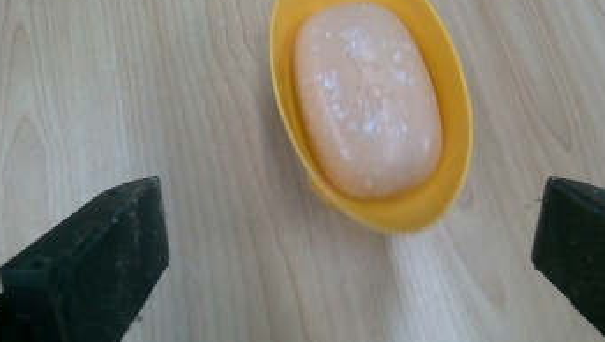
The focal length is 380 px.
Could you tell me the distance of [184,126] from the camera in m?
0.208

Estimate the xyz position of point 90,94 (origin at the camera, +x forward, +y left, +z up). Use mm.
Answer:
(216, 117, 43)

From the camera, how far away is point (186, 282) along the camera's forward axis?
188mm

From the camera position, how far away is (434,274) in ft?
0.607

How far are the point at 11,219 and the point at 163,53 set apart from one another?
116 millimetres

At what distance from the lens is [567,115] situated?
0.663ft

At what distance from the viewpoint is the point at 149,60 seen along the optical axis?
0.718 feet

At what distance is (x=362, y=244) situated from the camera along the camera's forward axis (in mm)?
190

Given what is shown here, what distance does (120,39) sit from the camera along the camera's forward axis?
223mm

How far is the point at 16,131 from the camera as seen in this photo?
212mm

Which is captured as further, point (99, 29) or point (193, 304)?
point (99, 29)

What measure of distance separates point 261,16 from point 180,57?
0.170 ft

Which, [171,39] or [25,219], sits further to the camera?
[171,39]

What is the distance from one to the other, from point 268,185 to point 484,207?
0.111 metres

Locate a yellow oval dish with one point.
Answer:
[367,92]

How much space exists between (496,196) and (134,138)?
0.193 metres

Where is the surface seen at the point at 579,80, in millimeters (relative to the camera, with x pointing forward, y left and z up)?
(207, -155, 51)
